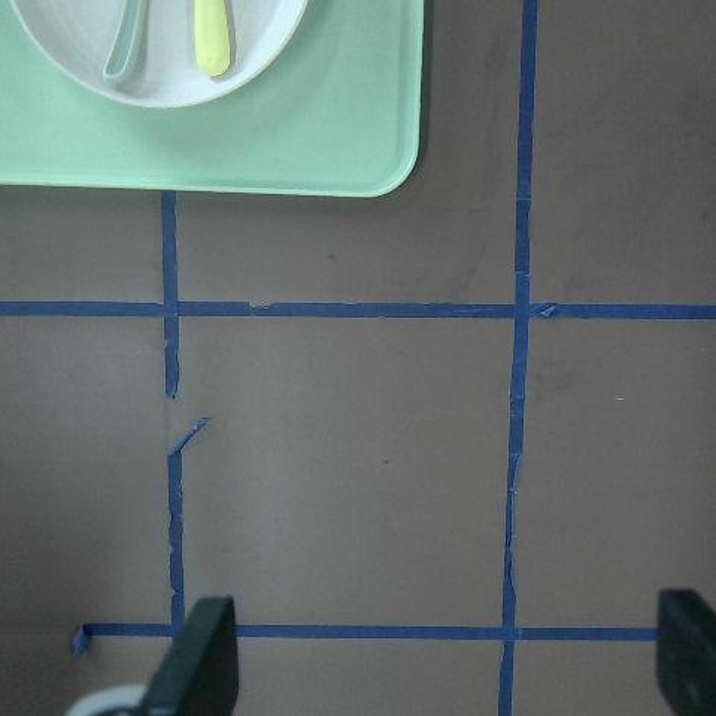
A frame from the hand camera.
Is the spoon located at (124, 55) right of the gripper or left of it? Left, no doubt.
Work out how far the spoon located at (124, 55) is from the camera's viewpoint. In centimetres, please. Around 45.8 cm.
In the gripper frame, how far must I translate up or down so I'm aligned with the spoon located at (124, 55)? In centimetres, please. Around 22.7 cm up, I think.
